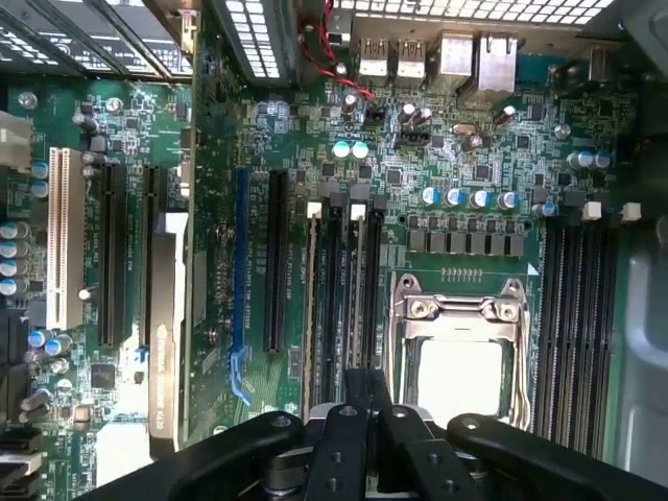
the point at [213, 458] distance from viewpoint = 8.6 cm
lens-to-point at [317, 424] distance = 10.9 cm
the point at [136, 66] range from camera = 18.7 cm
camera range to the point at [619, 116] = 21.4 cm
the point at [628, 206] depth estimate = 19.7 cm
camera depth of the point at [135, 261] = 20.6 cm
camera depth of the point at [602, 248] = 21.3 cm
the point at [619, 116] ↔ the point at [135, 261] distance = 26.3 cm
